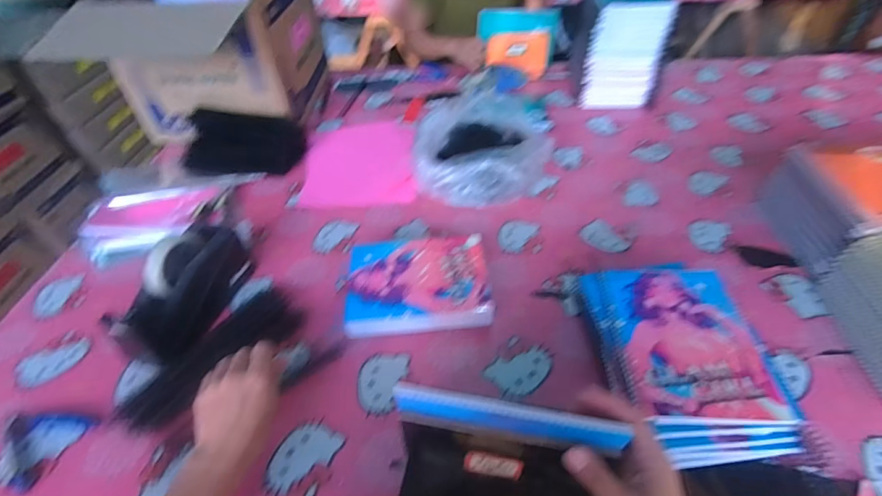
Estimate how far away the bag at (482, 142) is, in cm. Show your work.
Edge pixels: (412, 149), (553, 149)
True size ≈ 27.5 cm
Size in pixels = 553 - 412 = 141 px
Focal length ≈ 430 px
Distance = focal length · true size / size in pixels = 430 · 27.5 / 141 = 83.9 cm
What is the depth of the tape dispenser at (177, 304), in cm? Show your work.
Edge pixels: (228, 226), (128, 356)
True size ≈ 22.7 cm
Size in pixels = √((228 - 128)² + (356 - 226)²) = 164 px
Distance = focal length · true size / size in pixels = 430 · 22.7 / 164 = 59.5 cm
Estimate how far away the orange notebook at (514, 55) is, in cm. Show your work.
Edge pixels: (485, 54), (549, 54)
True size ≈ 17.2 cm
Size in pixels = 549 - 485 = 64 px
Distance = focal length · true size / size in pixels = 430 · 17.2 / 64 = 115.6 cm
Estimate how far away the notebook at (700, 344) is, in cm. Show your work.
Edge pixels: (600, 274), (799, 418)
True size ≈ 28.3 cm
Size in pixels = √((799 - 600)² + (418 - 274)²) = 246 px
Distance = focal length · true size / size in pixels = 430 · 28.3 / 246 = 49.5 cm
